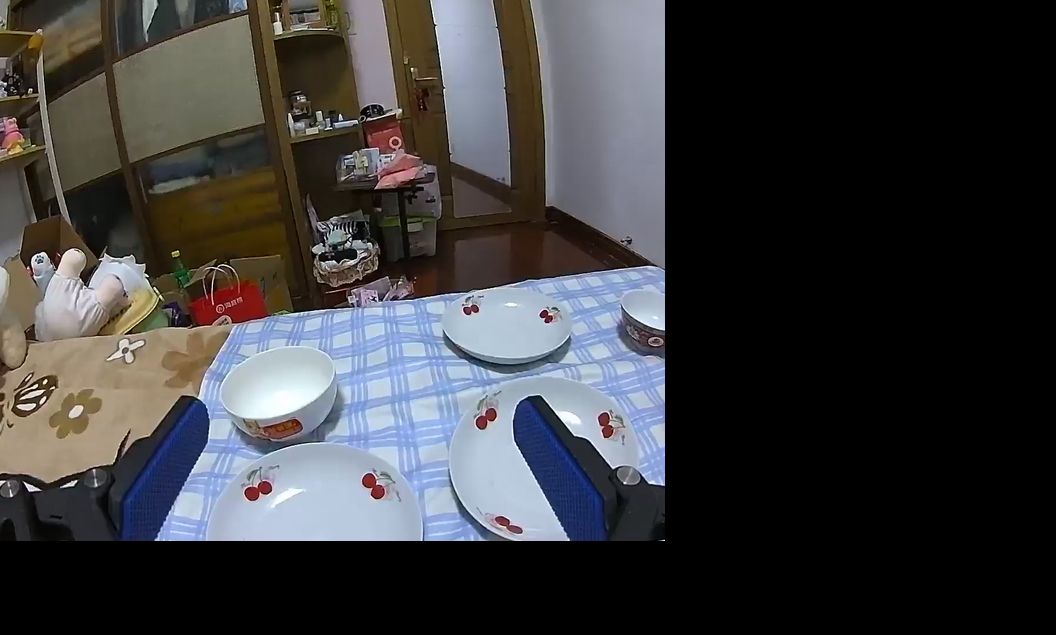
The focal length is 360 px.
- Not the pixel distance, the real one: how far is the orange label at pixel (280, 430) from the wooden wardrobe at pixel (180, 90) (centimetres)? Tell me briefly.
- 140 cm or so.
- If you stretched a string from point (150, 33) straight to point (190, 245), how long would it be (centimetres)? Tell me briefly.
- Roughly 100 cm.
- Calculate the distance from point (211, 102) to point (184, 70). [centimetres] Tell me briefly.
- 20 cm
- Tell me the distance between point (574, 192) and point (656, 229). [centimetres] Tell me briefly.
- They're about 70 cm apart.
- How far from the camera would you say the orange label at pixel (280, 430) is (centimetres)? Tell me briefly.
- Somewhere near 33 cm.
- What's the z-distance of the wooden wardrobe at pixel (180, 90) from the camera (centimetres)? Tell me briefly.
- Somewhere near 125 cm.
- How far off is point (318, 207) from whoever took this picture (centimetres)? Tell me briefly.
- Around 169 cm.
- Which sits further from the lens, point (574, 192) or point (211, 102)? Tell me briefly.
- point (574, 192)
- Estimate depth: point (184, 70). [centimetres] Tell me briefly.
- I'd estimate 121 cm.
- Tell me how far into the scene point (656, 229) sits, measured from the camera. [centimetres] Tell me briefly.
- Roughly 109 cm from the viewpoint.
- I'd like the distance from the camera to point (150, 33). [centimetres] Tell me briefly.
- Point (150, 33) sits about 115 cm away.
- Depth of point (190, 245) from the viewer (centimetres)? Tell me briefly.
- 157 cm, roughly.
